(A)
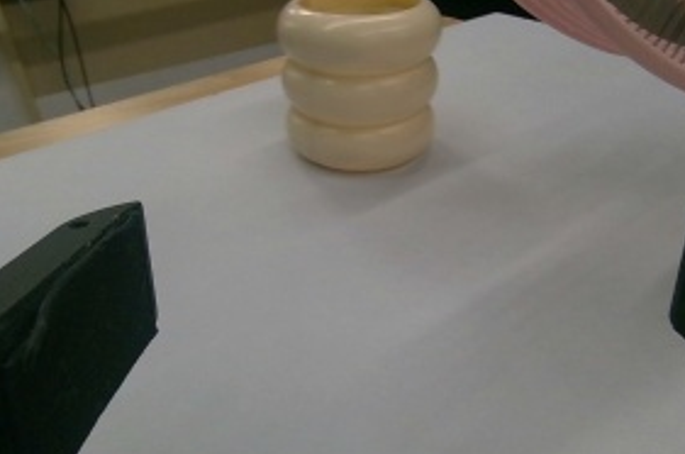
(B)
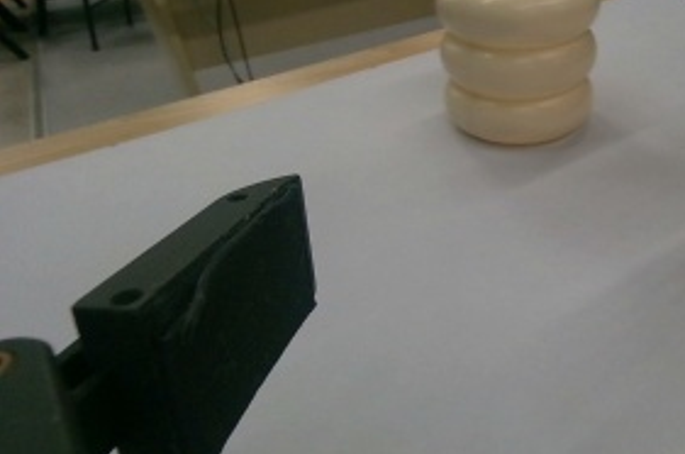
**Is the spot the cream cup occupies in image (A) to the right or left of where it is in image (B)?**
left

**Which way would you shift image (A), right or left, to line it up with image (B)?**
right

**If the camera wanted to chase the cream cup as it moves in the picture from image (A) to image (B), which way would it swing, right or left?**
right

